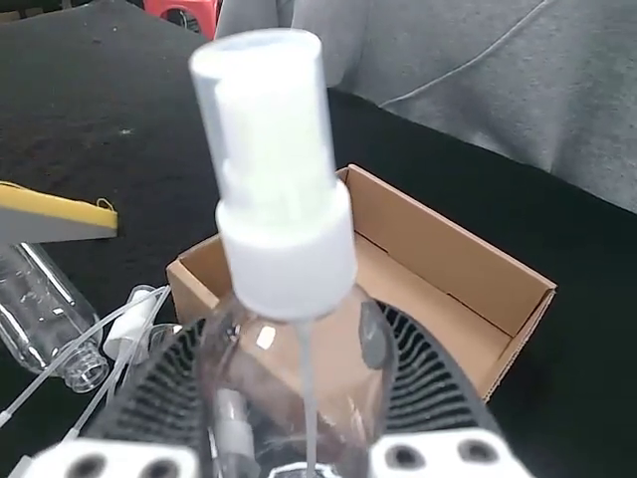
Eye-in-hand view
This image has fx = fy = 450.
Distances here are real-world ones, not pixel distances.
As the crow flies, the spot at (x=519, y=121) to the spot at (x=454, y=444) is 39 centimeters.
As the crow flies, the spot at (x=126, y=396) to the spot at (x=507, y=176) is 38 centimeters.
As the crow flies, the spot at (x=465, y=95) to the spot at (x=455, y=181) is 9 centimeters.
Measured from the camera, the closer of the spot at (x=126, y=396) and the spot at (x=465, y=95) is the spot at (x=126, y=396).
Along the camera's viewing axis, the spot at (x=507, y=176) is 40 centimeters out.
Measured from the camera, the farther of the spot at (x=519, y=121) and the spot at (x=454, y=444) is the spot at (x=519, y=121).
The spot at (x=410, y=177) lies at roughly 39 centimeters from the camera.
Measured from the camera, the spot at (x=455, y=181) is 39 centimeters away.
